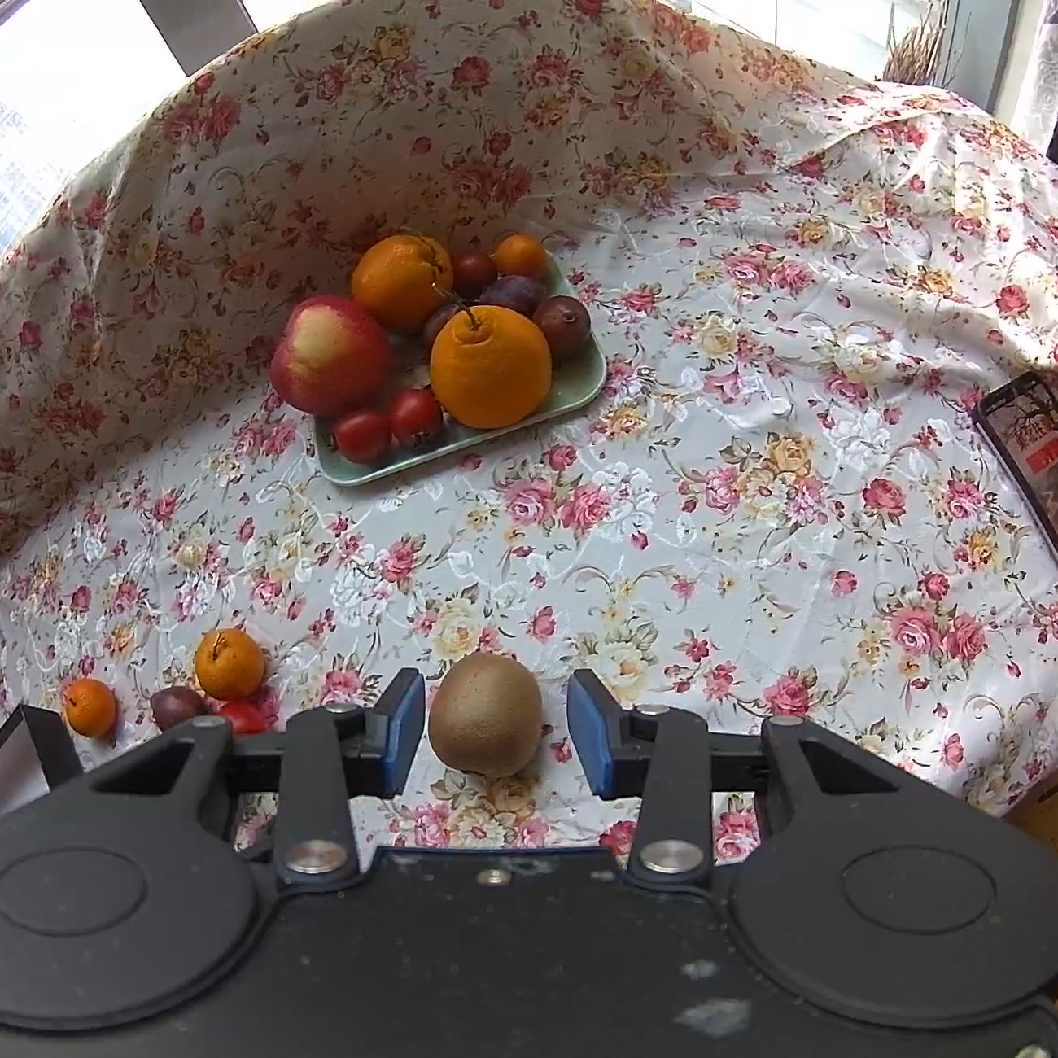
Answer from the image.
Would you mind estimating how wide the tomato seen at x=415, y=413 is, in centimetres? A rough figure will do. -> ~3cm
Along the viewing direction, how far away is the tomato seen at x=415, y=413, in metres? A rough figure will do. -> ~0.35m
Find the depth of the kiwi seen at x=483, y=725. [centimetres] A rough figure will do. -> ~26cm
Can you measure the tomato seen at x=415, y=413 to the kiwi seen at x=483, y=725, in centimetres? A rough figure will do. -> ~18cm
